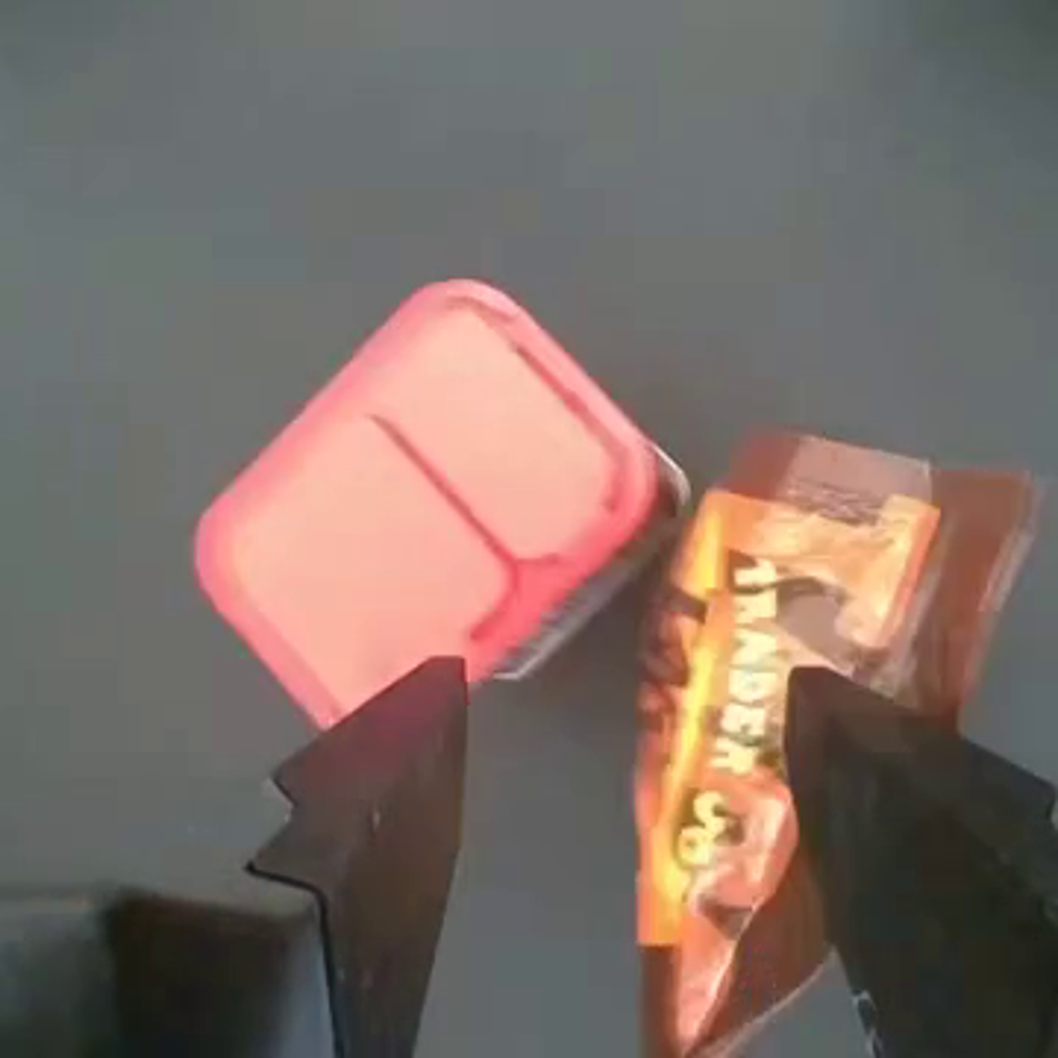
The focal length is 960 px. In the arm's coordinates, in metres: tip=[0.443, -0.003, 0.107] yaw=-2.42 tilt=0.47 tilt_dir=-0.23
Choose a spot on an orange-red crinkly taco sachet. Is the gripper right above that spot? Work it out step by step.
Orange-red crinkly taco sachet: at (768, 721)
Where the gripper would land: (661, 676)
Offset right in the image ≈ 0.014 m
Offset up in the image ≈ -0.004 m
Image right, in the arm's axes = (cos(yaw), sin(yaw)) = (cos(-2.42), sin(-2.42)) = (-0.751, -0.661)
Image up, in the arm's axes = (-sin(yaw), cos(yaw)) = (0.661, -0.751)
Move = offset right × image right + offset up × image up = 0.014 × (-0.751, -0.661) + (-0.004) × (0.661, -0.751) = (-0.013, -0.006) m
Target = tip + move = (0.443, -0.003) + (-0.013, -0.006) = (0.430, -0.009) m
Distance to move = √((-0.013)² + (-0.006)²) = 0.014 m
Lined up (within 0.02 m)? 0.014 < 0.02, so yes
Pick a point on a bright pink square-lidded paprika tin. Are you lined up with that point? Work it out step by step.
Bright pink square-lidded paprika tin: at (430, 501)
Where the gripper would land: (661, 676)
Offset right in the image ≈ -0.036 m
Offset up in the image ≈ 0.024 m
Image right, in the arm's axes = (cos(yaw), sin(yaw)) = (cos(-2.42), sin(-2.42)) = (-0.751, -0.661)
Image up, in the arm's axes = (-sin(yaw), cos(yaw)) = (0.661, -0.751)
Move = offset right × image right + offset up × image up = -0.036 × (-0.751, -0.661) + 0.024 × (0.661, -0.751) = (0.043, 0.006) m
Target = tip + move = (0.443, -0.003) + (0.043, 0.006) = (0.486, 0.003) m
Distance to move = √(0.043² + 0.006²) = 0.043 m
Lined up (within 0.02 m)? 0.043 ≥ 0.02, so no
